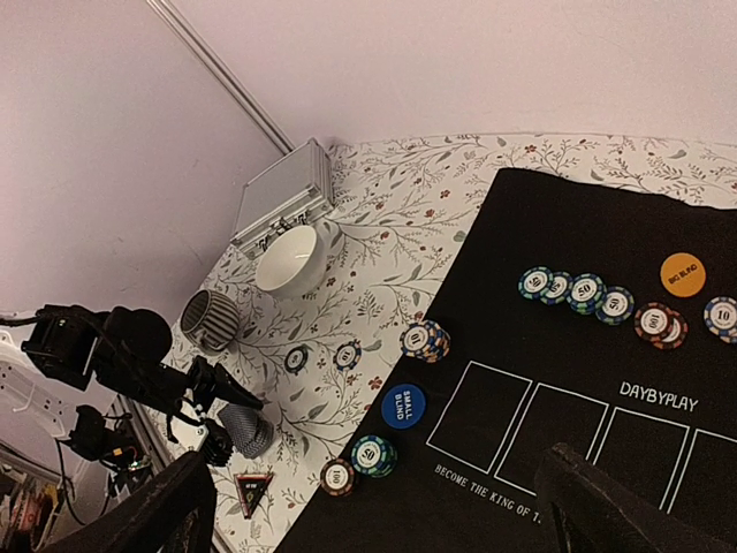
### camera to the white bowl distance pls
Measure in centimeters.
61.6 centimeters

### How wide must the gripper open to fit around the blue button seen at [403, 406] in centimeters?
4.8 centimeters

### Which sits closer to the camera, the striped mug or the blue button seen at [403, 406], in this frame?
The blue button

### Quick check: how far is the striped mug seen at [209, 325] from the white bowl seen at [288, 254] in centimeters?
17.2 centimeters

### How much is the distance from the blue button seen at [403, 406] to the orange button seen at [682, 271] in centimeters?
31.5 centimeters

